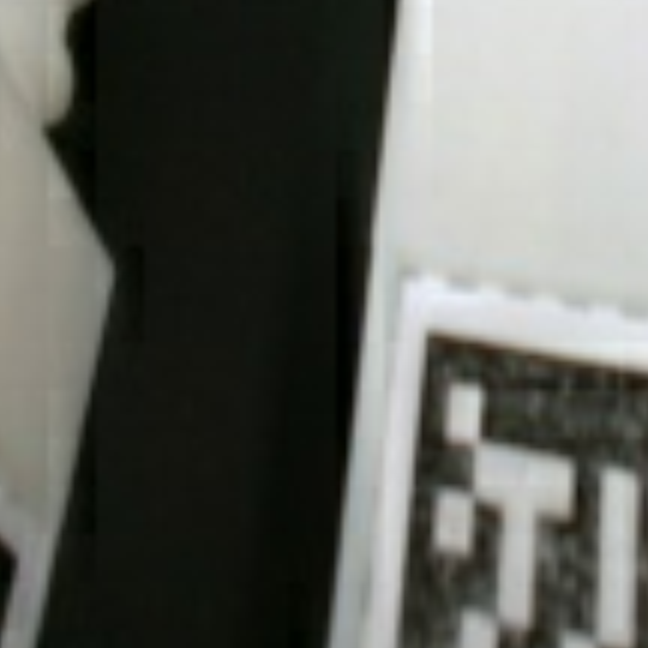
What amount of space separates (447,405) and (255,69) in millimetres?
55

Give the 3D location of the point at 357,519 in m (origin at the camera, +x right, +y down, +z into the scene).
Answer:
(0.002, 0.008, 0.072)

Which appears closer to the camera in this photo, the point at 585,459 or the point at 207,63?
the point at 585,459

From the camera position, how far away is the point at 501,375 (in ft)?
0.235

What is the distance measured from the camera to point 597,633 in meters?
0.066

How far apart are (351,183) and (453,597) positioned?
0.161 feet

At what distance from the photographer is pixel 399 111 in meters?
0.079

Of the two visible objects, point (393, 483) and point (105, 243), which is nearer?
point (393, 483)

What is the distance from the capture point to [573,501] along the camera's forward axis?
6.8 cm

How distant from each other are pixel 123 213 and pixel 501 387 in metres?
0.060

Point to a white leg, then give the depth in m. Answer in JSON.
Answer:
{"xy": [567, 357], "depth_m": 0.071}

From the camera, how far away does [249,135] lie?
117mm

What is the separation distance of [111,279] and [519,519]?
6.0cm

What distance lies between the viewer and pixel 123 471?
110 millimetres

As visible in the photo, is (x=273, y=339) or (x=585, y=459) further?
(x=273, y=339)

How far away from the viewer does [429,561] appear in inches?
2.74

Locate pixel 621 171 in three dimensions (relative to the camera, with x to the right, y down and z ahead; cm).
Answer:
(2.4, -0.7, 7.4)

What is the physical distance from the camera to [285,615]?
0.102 meters
